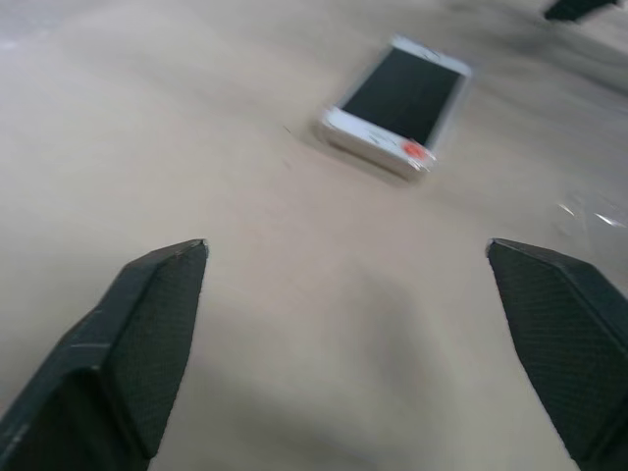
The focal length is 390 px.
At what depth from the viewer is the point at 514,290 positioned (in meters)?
0.086

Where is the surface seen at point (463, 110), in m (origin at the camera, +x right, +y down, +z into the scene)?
(0.085, -0.072, 0.218)

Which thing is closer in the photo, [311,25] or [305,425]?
[305,425]

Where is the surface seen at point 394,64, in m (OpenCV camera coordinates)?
(0.048, -0.104, 0.230)

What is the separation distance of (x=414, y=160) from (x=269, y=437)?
0.133 metres

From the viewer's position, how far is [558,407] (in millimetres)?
70

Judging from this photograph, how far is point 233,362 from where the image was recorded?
10.3 cm

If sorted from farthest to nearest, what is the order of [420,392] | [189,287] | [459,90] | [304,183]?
[459,90] → [304,183] → [420,392] → [189,287]

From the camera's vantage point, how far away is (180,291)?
0.080 meters

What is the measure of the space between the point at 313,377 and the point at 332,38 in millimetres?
211

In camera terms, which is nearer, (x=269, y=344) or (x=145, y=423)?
(x=145, y=423)

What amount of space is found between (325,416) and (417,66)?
209 mm

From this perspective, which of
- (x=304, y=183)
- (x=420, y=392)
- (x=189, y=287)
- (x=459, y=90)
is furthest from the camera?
(x=459, y=90)

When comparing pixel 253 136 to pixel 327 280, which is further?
pixel 253 136

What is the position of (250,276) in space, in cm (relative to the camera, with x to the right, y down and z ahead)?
(-2.0, 1.2, 12.3)

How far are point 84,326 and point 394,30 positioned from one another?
27.5cm

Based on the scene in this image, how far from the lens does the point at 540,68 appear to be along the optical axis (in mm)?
273

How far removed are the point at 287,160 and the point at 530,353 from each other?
0.117 m

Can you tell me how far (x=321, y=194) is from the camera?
6.14 inches

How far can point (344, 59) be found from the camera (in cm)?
22.7

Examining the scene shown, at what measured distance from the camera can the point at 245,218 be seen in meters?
0.139

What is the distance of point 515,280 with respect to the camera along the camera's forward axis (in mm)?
86

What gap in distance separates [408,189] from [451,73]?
0.115m
